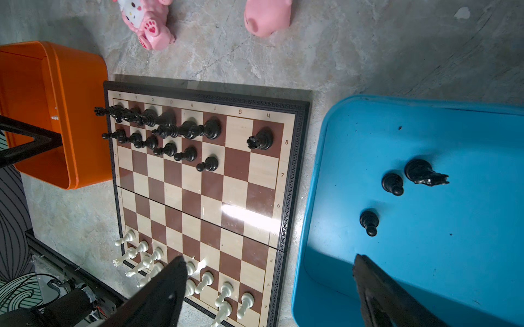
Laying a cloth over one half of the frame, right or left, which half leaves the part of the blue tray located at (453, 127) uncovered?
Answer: left
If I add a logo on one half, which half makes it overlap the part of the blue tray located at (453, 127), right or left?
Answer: right
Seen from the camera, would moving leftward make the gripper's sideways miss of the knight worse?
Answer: yes
